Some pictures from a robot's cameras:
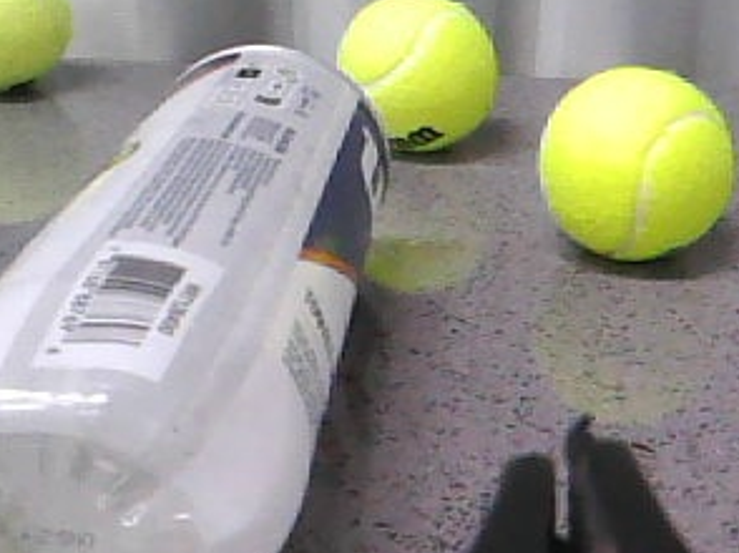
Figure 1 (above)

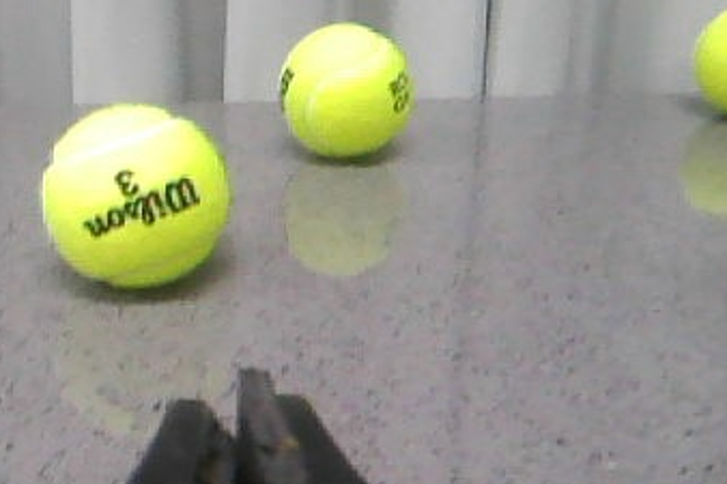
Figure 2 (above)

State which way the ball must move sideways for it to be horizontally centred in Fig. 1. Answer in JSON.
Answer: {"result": "left"}
